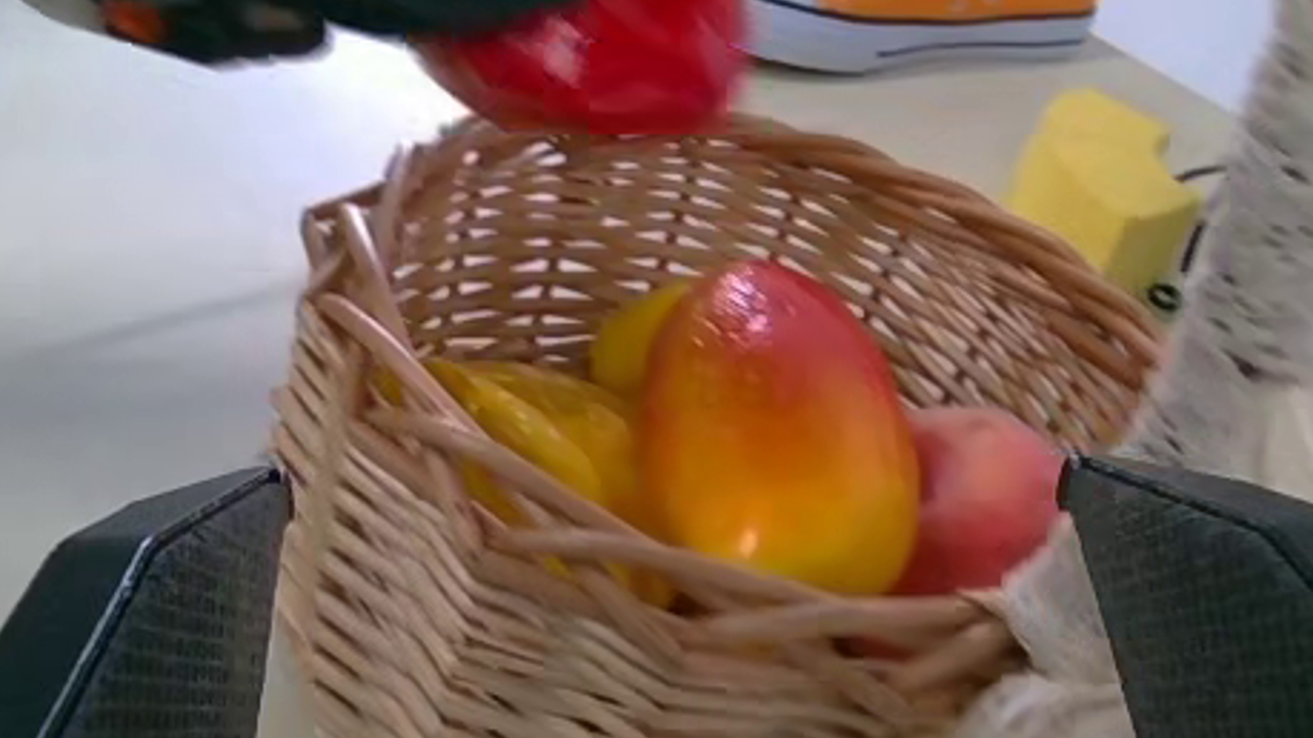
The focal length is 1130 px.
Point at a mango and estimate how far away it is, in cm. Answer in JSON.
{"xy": [776, 441], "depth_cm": 22.6}
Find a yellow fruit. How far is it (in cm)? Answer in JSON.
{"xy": [610, 367], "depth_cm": 30.6}
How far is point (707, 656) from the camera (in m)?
0.175
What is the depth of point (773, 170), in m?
0.312
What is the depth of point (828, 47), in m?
0.616
